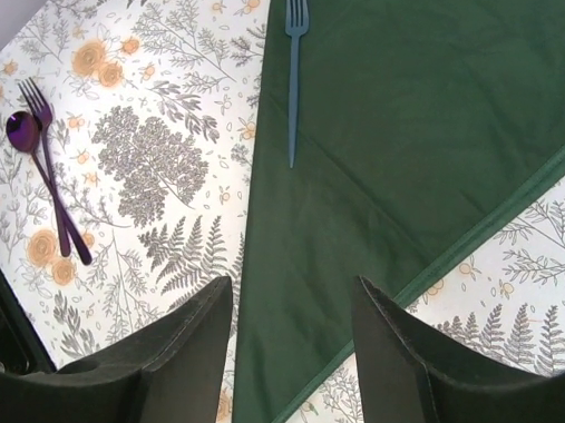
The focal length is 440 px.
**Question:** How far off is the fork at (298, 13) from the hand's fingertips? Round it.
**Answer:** 14 in

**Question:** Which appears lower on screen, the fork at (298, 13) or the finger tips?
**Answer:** The finger tips

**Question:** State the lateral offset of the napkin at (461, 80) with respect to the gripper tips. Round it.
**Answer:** Right: 6 in

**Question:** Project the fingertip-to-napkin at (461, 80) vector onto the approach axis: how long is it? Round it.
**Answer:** 10 in

